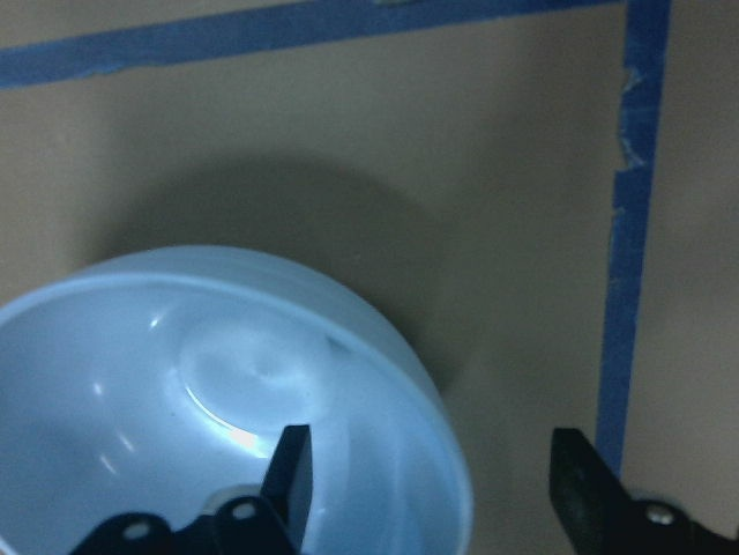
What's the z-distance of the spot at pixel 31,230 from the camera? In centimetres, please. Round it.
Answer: 17
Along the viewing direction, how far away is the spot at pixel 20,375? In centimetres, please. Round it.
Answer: 15
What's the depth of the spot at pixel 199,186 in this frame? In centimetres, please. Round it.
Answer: 16
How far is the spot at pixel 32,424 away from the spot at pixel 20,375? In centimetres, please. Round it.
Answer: 2
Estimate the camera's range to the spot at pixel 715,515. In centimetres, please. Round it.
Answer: 21
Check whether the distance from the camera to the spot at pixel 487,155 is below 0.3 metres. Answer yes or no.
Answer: Yes.
